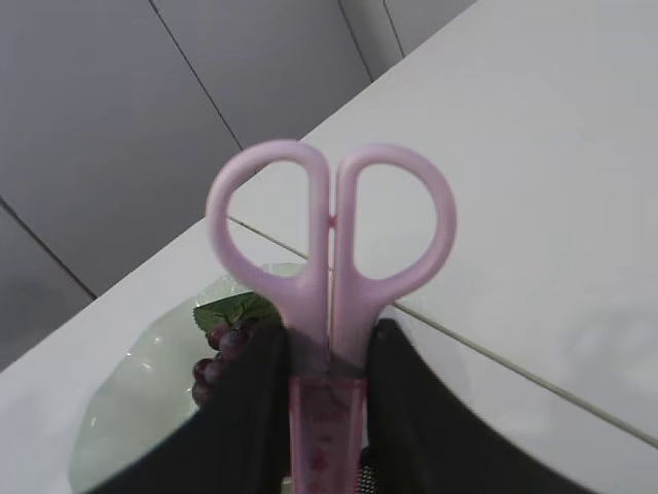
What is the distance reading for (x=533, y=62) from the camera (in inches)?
25.52

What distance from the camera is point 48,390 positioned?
0.54 metres

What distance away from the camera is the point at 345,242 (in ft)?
0.35

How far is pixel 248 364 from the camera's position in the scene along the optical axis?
95 mm

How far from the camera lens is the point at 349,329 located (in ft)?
0.36

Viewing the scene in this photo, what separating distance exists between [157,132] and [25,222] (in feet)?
0.99

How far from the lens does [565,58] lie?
61.7cm

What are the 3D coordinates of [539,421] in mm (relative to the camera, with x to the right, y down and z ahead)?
(118, 110, 289)

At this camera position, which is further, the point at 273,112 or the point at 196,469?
the point at 273,112

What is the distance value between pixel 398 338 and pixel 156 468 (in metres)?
0.06

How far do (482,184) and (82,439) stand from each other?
0.40 m

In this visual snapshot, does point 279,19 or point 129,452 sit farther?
point 279,19

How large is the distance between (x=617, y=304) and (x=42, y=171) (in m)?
0.96

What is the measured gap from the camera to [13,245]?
3.079 feet

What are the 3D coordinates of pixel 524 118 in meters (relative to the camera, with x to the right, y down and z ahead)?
(0.210, -0.118, 0.551)

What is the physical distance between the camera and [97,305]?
0.65 meters

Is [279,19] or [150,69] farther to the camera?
[279,19]
